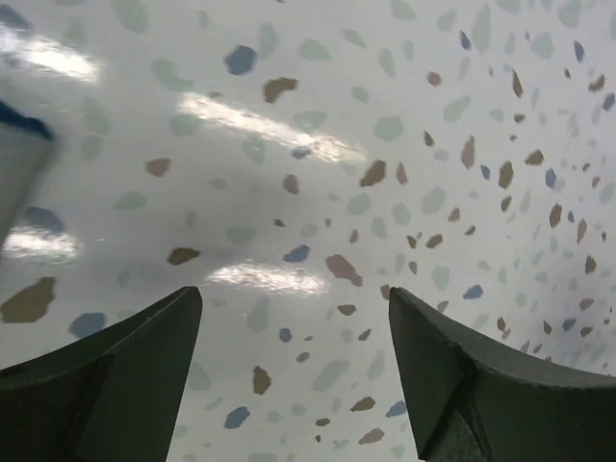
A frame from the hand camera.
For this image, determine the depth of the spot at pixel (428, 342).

10.0 centimeters

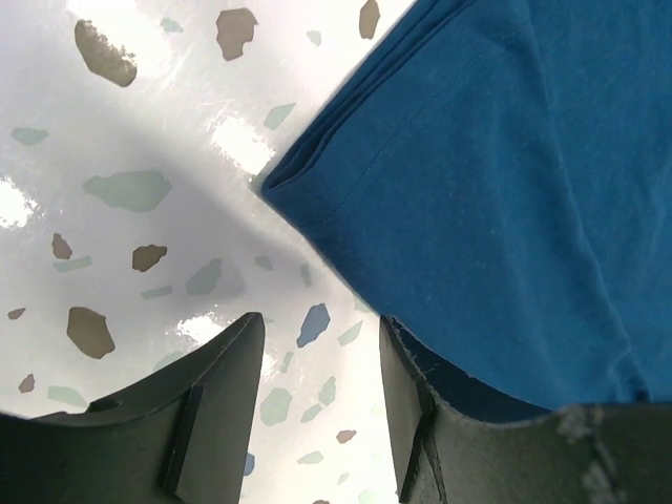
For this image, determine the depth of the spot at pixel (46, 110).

11.8 centimeters

